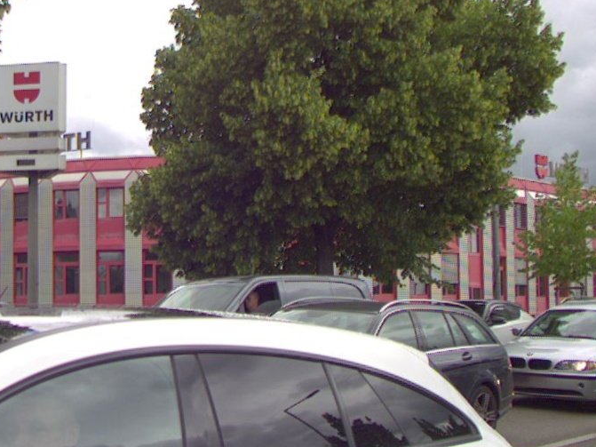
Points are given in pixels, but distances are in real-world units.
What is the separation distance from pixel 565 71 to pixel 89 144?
81.1ft

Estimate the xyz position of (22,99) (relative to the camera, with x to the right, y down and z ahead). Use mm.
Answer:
(-8281, -3731, 26147)

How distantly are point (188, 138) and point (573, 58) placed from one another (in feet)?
27.8

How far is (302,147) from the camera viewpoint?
16.7 meters

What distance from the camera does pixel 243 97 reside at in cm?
1820

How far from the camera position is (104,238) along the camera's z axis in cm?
3928

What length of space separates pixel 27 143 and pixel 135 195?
683cm

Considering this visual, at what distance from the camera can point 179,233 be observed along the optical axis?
1968 cm

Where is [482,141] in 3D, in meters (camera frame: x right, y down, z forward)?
(3.62, -1.58, 19.81)

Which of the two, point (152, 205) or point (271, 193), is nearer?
point (271, 193)

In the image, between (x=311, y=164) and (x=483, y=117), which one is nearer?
(x=311, y=164)

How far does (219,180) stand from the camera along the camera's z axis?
19.2 m

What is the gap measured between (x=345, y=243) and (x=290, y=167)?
7.36 meters

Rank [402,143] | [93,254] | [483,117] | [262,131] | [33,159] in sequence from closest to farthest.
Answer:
[262,131], [402,143], [483,117], [33,159], [93,254]

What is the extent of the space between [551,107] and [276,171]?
22.4ft

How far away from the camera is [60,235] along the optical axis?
130 ft

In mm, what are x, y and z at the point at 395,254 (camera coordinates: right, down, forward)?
(2128, 711, 21513)

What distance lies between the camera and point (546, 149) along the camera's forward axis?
5452 cm

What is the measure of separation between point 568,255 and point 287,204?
50.1ft

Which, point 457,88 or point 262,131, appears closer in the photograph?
point 262,131

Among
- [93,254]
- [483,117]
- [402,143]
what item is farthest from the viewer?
[93,254]

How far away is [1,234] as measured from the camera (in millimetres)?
40244

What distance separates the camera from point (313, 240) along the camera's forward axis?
22312mm
